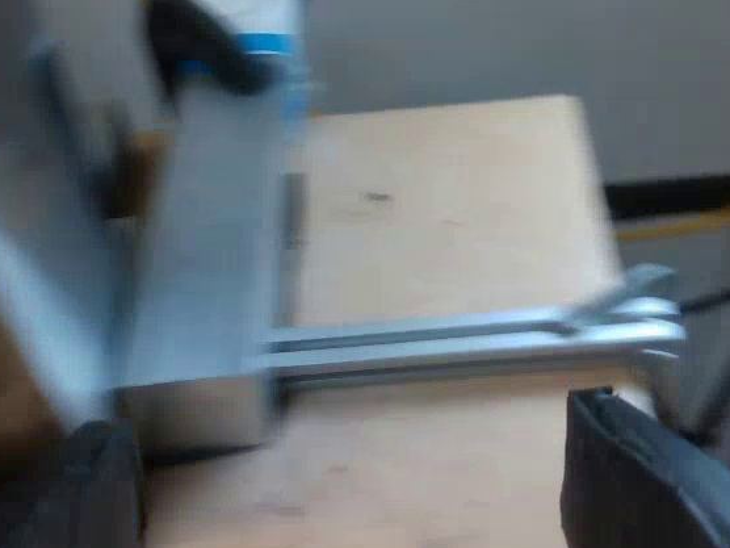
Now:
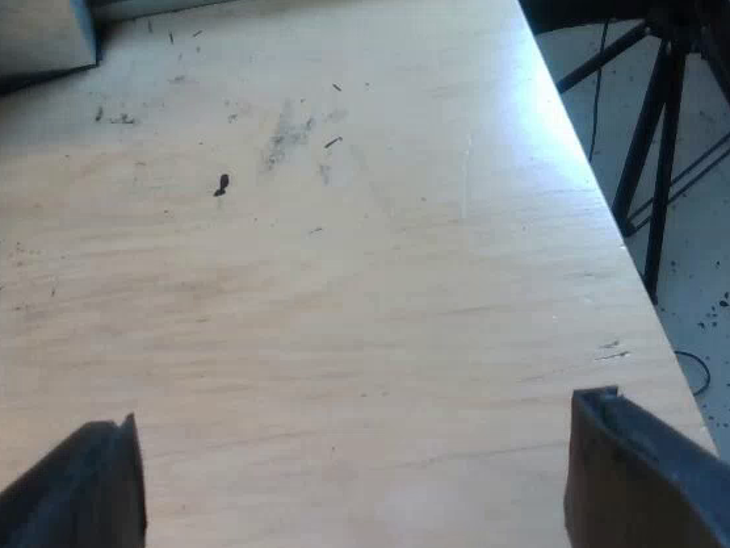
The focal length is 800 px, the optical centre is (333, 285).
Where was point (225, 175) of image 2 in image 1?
out of view
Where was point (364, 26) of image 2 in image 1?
[513, 437]
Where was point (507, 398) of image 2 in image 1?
out of view
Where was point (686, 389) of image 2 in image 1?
out of view
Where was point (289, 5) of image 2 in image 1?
[446, 400]
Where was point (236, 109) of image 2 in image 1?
[399, 515]
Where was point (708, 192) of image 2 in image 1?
out of view
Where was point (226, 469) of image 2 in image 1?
out of view
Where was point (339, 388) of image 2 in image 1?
out of view
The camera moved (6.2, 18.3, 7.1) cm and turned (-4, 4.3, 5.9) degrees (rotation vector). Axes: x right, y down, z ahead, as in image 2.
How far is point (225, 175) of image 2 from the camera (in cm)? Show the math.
Same point in image 1: out of view, so can't triangulate
Estimated depth ≈ 37.2 cm
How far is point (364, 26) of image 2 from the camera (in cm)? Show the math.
Same point in image 1: (513, 437)
Lens distortion: small
With the camera's turn undone = (513, 437) rotated by (4, -4.3, -5.9) degrees = (461, 362)
Shift in y = 362 − 26 = 336 px
Pixels from centre = 362 − 285 = 77 px
Depth = (focal length × move down − pixels from centre × move ahead) ÷ shift = (800 × 18.3 − 77 × 7.1) ÷ 336 = (14640 − 546.7) ÷ 336 = 14093.3 ÷ 336 = 41.9 cm
